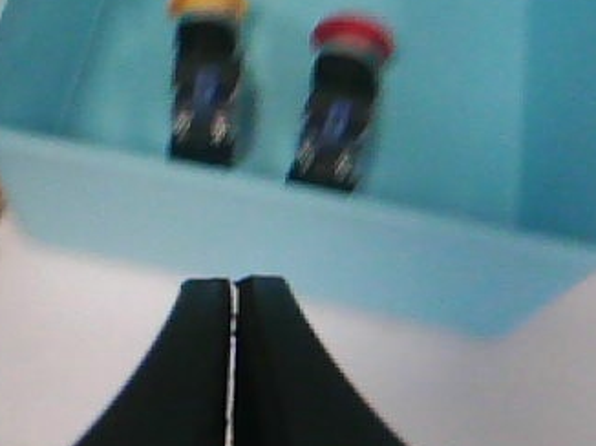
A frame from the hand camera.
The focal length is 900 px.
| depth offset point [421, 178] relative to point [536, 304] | 102 millimetres |
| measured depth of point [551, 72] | 417 millimetres |
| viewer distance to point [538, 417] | 404 millimetres |
